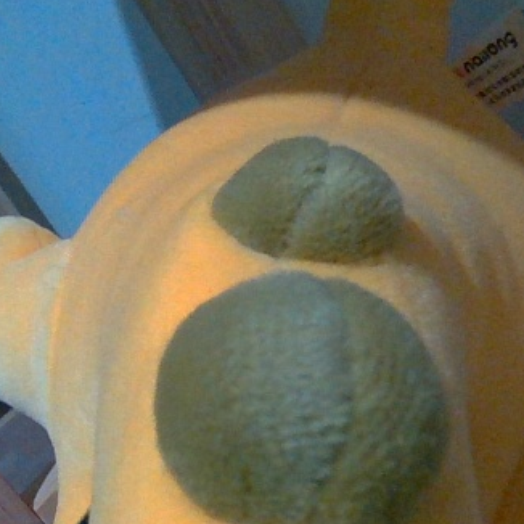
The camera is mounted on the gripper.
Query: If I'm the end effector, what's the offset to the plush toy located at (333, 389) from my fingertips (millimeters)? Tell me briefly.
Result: Shift 4 millimetres to the right, 40 millimetres up and 33 millimetres back.
